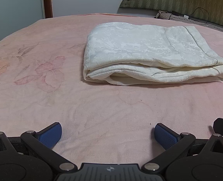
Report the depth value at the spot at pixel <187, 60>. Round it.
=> About 21 centimetres.
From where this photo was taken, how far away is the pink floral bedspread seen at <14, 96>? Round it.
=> It's about 19 centimetres away.
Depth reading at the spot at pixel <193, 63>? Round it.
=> Roughly 20 centimetres.
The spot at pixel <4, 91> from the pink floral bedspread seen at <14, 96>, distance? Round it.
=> 3 centimetres
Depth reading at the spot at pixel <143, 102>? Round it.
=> It's about 19 centimetres away.
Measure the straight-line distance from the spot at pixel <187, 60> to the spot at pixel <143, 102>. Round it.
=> Estimated: 11 centimetres.
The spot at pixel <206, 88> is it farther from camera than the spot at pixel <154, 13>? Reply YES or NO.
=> NO
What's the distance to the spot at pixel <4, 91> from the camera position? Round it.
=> Roughly 19 centimetres from the viewpoint.
